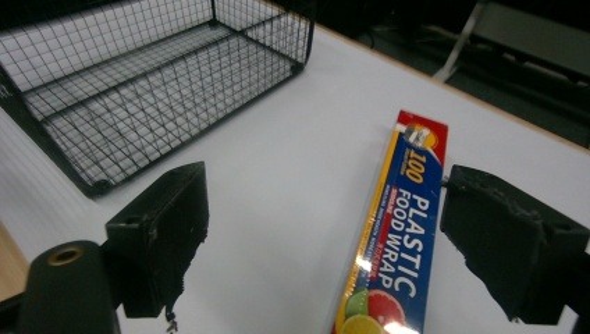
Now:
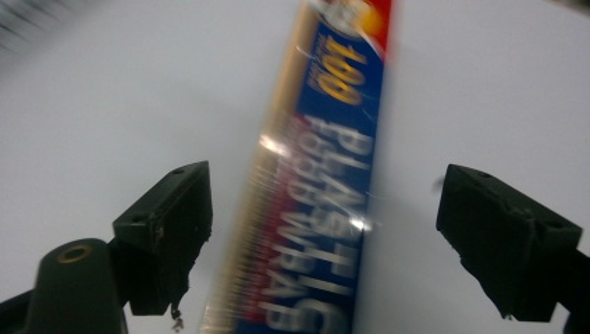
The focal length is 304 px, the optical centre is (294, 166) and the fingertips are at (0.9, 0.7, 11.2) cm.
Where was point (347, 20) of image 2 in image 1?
[421, 141]
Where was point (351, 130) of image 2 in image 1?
[425, 199]
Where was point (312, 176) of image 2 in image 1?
[403, 219]
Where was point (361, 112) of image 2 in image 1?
[430, 191]
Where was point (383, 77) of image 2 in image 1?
[442, 173]
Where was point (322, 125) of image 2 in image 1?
[409, 195]
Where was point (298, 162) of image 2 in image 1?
[396, 211]
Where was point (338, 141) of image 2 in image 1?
[418, 204]
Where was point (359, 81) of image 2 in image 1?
[429, 174]
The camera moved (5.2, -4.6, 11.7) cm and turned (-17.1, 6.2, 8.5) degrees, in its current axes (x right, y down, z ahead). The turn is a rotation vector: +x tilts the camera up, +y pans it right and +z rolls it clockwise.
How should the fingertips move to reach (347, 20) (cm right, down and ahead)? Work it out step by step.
In image 1: (421, 141)
Lens distortion: small
With the camera's turn undone = (421, 141) rotated by (17.1, -6.2, -8.5) degrees = (380, 30)
Parallax in x = 380 - 347 = 33 px
Pixels from centre = 380 - 294 = 86 px
Depth = (focal length * move right - pixels from centre * move ahead) / parallax = (304 * 5.2 - 86 * 11.7) / 33 = (1580.8 - 1006.2) / 33 = 574.6 / 33 = 17.4 cm
Right of the camera = (x - centre x) * depth / focal length = (347 - 294) * 17.4 / 304 = 3.0 cm
Down from the camera = (y - centre y) * depth / focal length = (20 - 166) * 17.4 / 304 = -8.4 cm
From the fingertips = (right, down, depth) - fingertips = (3.0, -8.4, 17.4) - (0.9, 0.7, 11.2) = (2.1, -9.1, 6.2) cm
Between the fingers? no
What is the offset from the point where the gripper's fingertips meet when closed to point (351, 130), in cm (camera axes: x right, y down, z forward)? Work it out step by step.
In image 1: (425, 199)
Lens distortion: small
With the camera's turn undone = (425, 199) rotated by (17.1, -6.2, -8.5) degrees = (386, 91)
Parallax in y = 91 - 130 = -39 px
Pixels from centre = 91 - 166 = -75 px
Depth = (focal length * move down - pixels from centre * move ahead) / parallax = (304 * (-4.6) - (-75) * 11.7) / (-39) = (-1398.4 - (-877.5)) / (-39) = -520.9 / (-39) = 13.4 cm
Right of the camera = (x - centre x) * depth / focal length = (351 - 294) * 13.4 / 304 = 2.5 cm
Down from the camera = (y - centre y) * depth / focal length = (130 - 166) * 13.4 / 304 = -1.6 cm
From the fingertips = (right, down, depth) - fingertips = (2.5, -1.6, 13.4) - (0.9, 0.7, 11.2) = (1.6, -2.3, 2.2) cm
Between the fingers? no
